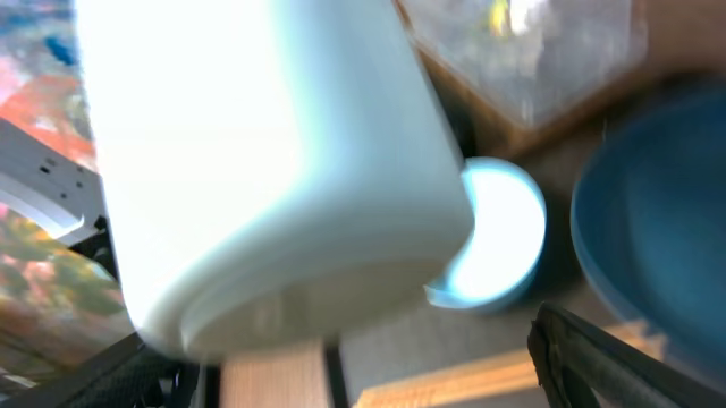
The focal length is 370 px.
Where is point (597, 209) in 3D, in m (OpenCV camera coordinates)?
(0.165, 0.005, 0.254)

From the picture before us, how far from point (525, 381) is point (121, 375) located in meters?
0.256

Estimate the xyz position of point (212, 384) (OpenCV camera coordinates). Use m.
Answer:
(-0.158, 0.197, 0.394)

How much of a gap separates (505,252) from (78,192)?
0.411 metres

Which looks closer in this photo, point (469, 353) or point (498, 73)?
point (469, 353)

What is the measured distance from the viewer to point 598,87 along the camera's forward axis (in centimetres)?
34.9

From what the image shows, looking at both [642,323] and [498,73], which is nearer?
[642,323]

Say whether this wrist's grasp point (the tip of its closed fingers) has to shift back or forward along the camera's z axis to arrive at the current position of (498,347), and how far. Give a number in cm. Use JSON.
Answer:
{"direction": "forward", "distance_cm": 17.5}

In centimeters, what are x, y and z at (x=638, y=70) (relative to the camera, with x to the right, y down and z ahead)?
(25.9, -12.3, 33.9)

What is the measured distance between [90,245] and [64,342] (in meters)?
1.424

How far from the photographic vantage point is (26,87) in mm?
799

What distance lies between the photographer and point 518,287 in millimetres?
259

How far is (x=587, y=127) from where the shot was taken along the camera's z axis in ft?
1.089

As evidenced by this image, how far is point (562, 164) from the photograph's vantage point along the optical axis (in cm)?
32.5

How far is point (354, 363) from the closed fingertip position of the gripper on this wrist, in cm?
25.2

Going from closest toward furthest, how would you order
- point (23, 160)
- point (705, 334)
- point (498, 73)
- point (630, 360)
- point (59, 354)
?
point (630, 360) < point (705, 334) < point (23, 160) < point (498, 73) < point (59, 354)

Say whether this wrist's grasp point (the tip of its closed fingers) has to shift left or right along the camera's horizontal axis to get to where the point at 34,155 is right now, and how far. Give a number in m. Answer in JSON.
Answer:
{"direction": "left", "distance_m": 0.302}

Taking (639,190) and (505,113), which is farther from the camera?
(505,113)

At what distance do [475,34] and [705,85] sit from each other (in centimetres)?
26.8

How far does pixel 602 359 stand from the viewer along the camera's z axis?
0.070 meters

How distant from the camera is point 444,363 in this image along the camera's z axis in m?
0.284

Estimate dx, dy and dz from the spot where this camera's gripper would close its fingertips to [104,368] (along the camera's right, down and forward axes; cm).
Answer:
(-4.3, -0.6, -3.3)

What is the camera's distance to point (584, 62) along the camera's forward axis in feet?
1.223

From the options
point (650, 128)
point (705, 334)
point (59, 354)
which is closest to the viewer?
point (705, 334)

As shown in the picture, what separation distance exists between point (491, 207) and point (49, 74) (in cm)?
96.2

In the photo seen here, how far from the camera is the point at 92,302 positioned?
1.308m

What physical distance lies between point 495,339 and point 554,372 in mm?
210
